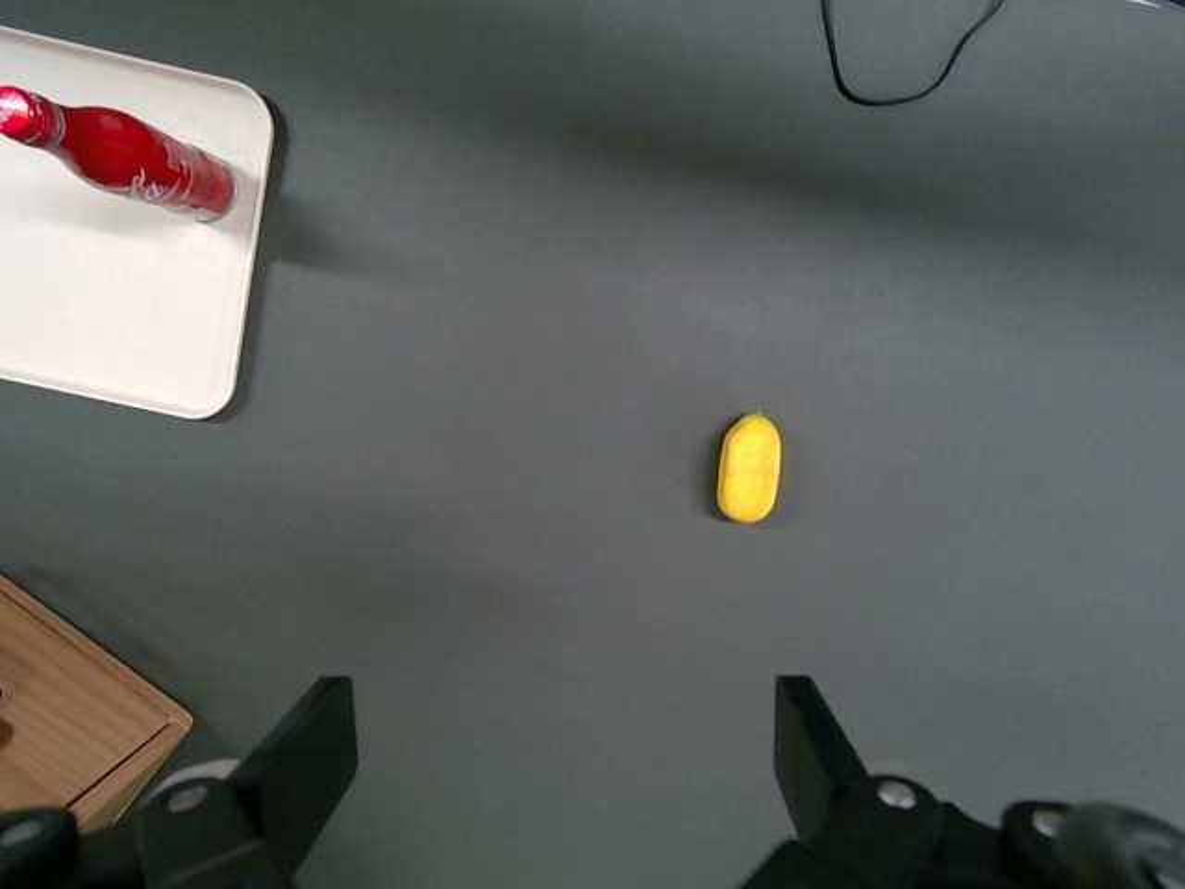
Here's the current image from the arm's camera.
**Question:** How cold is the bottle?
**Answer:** I can't tell the bottle's temperature from a photo.

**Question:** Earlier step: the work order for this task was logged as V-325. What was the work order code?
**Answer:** The work order code was V-325.

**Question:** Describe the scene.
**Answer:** A grey surface is seen from above, with a pale tray holding a red bottle at the upper left and a small yellow object lying to the right of centre. Part of a wooden box-like item is at the lower left, and a thin black cable loops in from the top. Two black gripper fingers reach in from the bottom edge.

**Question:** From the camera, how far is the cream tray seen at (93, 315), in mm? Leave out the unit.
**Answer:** 575

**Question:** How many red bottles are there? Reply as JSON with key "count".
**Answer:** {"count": 1}

